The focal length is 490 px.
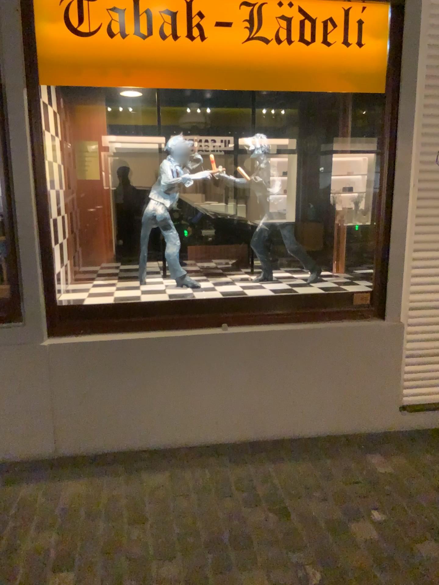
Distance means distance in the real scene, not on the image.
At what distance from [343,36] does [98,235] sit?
1629 mm

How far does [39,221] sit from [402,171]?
1.91 m

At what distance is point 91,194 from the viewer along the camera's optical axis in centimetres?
251

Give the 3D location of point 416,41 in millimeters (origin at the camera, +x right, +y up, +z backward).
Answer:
(1021, 1266, -2518)

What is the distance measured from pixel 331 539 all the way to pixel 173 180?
1.85 meters

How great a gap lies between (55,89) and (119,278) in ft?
3.79

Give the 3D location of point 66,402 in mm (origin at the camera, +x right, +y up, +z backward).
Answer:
(-789, -602, -2525)

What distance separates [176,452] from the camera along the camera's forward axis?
2611 millimetres

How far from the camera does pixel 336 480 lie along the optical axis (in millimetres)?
2410

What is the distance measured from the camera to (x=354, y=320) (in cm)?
274

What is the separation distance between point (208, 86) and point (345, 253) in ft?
9.12

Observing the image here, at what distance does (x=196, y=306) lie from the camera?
2.70m

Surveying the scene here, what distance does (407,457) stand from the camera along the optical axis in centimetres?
262

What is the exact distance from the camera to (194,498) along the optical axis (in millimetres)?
2250

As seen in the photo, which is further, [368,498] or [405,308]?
[405,308]

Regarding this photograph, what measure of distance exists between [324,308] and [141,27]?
1.76 meters

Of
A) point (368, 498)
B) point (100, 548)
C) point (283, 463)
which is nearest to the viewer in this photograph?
point (100, 548)

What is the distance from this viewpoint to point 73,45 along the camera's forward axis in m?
2.31

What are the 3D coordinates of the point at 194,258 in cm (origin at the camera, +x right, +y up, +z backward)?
(-19, 21, -374)

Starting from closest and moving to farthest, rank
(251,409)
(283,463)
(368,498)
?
(368,498) < (283,463) < (251,409)

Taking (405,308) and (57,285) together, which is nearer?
(57,285)

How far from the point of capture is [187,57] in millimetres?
2408
